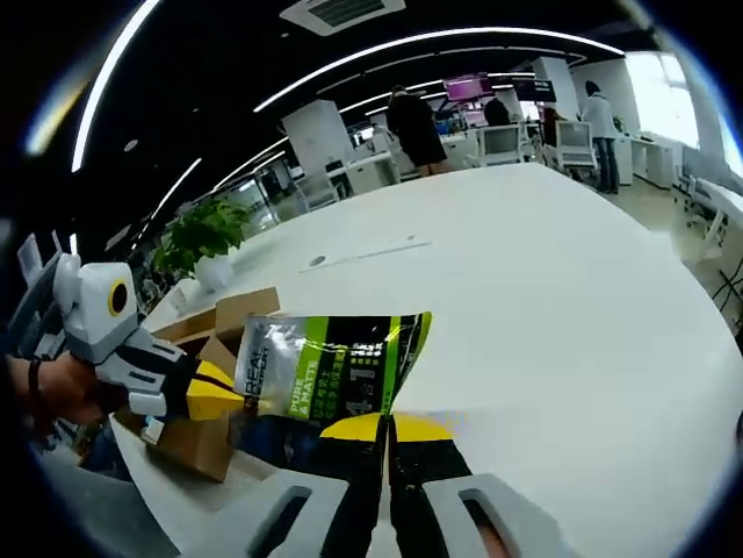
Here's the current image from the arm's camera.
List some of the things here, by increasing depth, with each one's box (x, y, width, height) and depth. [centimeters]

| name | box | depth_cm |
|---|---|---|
| brown cardboard box | [116, 287, 164, 195] | 23.8 |
| green potted plant | [154, 200, 96, 91] | 57.6 |
| white office chair | [476, 124, 48, 43] | 177.4 |
| white office chair | [295, 172, 45, 40] | 307.7 |

